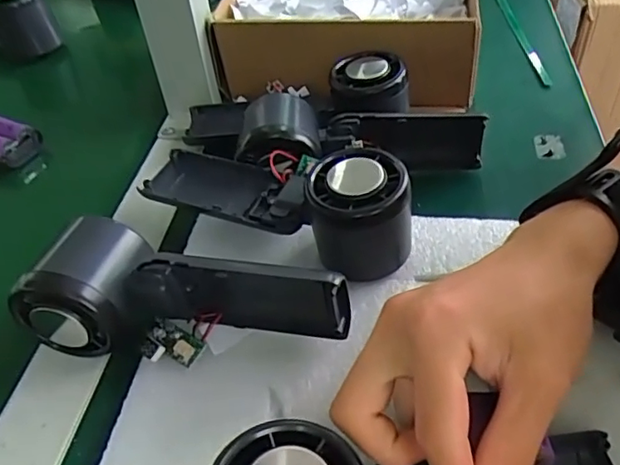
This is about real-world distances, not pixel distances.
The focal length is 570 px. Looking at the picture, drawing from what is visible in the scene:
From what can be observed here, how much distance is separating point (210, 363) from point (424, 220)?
0.150 metres

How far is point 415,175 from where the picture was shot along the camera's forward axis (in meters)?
0.390

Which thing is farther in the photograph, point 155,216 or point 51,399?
point 155,216

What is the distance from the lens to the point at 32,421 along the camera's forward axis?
0.950 feet

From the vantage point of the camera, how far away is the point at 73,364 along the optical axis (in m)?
0.310

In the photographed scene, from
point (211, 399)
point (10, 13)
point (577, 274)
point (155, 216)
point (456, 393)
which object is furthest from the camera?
point (10, 13)

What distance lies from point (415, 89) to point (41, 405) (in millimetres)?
323

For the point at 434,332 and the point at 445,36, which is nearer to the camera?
the point at 434,332

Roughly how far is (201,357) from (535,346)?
0.165m

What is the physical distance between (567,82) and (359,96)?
20.9cm

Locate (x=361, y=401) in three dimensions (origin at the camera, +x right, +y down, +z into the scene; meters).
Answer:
(0.019, 0.063, 0.213)

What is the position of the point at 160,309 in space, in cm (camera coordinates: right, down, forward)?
(-7.6, 3.9, 30.2)

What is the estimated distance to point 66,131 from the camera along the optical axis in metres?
0.671

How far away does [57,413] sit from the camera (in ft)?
0.957

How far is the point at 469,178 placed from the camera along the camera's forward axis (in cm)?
39.2

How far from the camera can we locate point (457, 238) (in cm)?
33.7

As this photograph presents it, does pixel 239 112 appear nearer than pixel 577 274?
No

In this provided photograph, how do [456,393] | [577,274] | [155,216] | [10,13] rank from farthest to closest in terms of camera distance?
[10,13] → [155,216] → [577,274] → [456,393]

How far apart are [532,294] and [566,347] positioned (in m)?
0.023

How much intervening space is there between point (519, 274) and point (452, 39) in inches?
9.73

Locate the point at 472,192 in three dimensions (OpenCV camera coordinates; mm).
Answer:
(114, -28, 393)

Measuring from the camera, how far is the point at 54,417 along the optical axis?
29.1 cm

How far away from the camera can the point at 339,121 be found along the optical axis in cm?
37.4
